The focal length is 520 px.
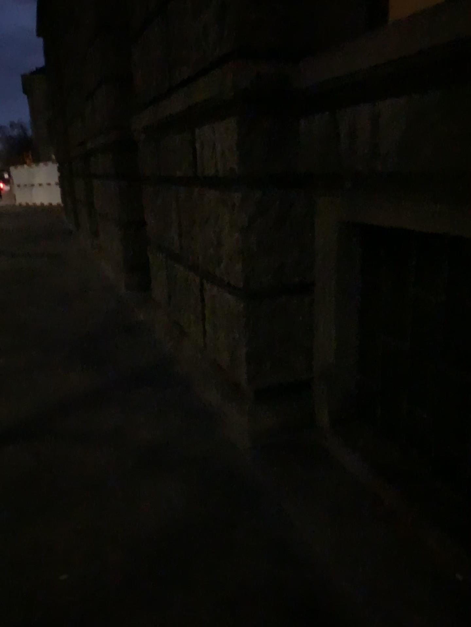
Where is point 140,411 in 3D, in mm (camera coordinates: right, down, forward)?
(-546, 606, 3025)

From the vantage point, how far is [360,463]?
228 cm

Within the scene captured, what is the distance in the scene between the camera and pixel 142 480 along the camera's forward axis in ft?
7.75

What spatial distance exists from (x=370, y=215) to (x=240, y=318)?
0.76 metres

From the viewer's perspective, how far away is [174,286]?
12.3ft

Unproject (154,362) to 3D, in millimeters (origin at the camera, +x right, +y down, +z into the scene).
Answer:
(-574, 402, 3764)

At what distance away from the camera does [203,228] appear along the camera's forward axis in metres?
2.86

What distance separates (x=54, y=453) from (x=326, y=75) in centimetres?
214

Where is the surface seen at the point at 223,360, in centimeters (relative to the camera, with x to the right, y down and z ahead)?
(-6, 30, 294)

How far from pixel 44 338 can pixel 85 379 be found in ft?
3.63

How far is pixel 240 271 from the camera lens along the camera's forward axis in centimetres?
238

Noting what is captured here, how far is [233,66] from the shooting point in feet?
7.50

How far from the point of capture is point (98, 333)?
447 centimetres

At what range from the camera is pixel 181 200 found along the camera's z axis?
328 centimetres

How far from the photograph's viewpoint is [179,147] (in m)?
3.19
